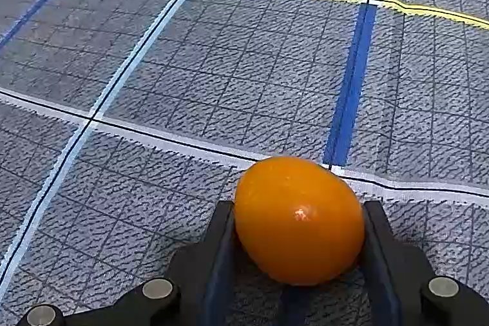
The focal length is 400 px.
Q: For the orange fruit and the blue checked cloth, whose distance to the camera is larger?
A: That's the blue checked cloth.
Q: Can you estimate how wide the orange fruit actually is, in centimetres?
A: The orange fruit: about 3.4 cm.
